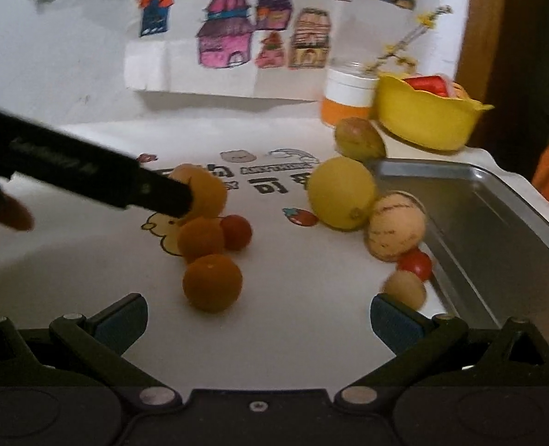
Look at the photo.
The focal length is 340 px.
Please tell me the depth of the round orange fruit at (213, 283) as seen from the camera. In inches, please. 7.2
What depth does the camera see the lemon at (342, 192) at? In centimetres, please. 26.1
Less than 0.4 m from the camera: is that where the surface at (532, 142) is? no
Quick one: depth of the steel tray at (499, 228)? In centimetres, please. 31.8
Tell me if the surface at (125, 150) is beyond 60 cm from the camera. no
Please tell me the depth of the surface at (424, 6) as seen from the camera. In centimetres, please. 54.4
